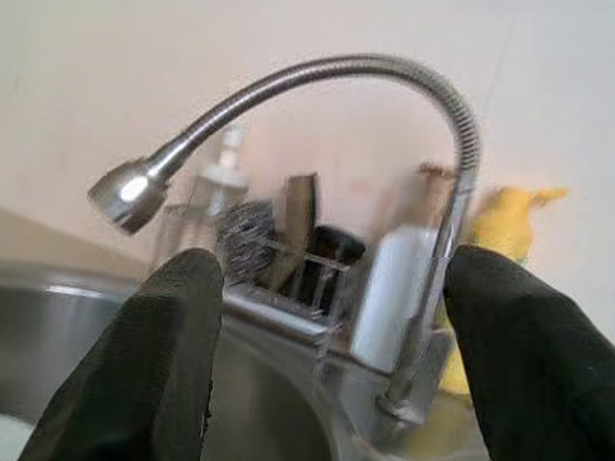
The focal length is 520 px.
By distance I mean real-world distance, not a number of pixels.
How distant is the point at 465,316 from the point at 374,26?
0.49 m

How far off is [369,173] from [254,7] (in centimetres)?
23.4

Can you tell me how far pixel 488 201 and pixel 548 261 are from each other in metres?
0.07

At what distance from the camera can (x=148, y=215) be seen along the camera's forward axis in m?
0.34

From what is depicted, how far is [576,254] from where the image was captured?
1.492 ft

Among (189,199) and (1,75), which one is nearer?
(189,199)

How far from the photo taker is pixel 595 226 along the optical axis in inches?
17.73

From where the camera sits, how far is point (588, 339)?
0.217 feet

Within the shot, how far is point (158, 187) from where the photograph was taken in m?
0.33

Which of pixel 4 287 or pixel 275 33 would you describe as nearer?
pixel 4 287

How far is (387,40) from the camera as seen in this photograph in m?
0.52

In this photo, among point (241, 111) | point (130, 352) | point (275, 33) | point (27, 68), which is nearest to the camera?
point (130, 352)

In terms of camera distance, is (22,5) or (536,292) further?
(22,5)

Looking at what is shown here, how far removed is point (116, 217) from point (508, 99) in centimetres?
35.9

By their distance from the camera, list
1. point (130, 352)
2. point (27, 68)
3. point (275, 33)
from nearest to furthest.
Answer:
1. point (130, 352)
2. point (275, 33)
3. point (27, 68)

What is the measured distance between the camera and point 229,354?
461 millimetres

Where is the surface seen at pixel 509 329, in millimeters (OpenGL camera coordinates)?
(29, -14, -74)

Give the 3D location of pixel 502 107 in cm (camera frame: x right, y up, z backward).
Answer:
(17.9, 11.3, -48.0)

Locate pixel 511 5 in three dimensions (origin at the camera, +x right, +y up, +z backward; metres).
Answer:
(0.188, 0.207, -0.481)

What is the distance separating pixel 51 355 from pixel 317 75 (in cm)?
35.1

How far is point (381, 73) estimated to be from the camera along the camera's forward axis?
368 millimetres

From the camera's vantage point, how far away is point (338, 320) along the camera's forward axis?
47.3 centimetres

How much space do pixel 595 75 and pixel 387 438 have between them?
35.3 centimetres
